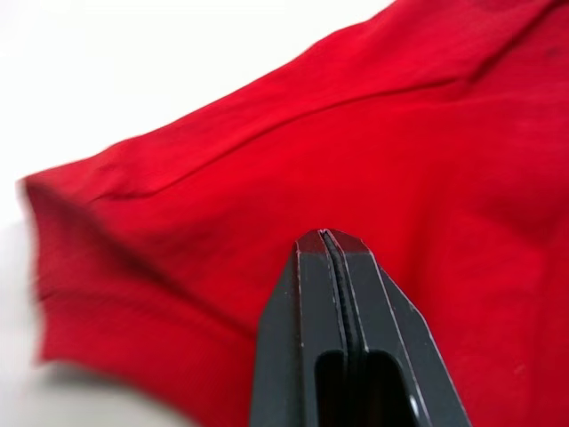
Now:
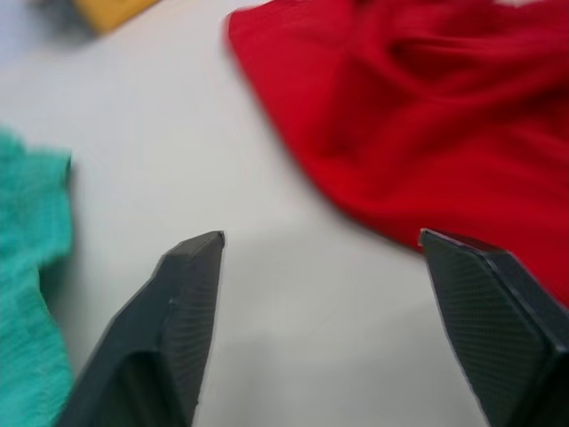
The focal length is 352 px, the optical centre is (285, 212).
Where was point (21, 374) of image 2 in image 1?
out of view
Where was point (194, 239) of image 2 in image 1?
on the gripper
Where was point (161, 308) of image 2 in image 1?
on the gripper
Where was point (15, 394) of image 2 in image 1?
out of view
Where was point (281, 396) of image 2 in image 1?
out of view
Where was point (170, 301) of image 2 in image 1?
on the gripper
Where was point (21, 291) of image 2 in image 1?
out of view
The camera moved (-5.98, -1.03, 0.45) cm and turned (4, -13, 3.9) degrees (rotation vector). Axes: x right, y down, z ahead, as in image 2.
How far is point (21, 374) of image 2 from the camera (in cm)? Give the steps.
Same point in image 1: out of view, so can't triangulate
Estimated depth ≈ 12.8 cm
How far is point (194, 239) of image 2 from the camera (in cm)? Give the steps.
Same point in image 1: it moves with the camera, so can't triangulate
Estimated depth ≈ 9.3 cm
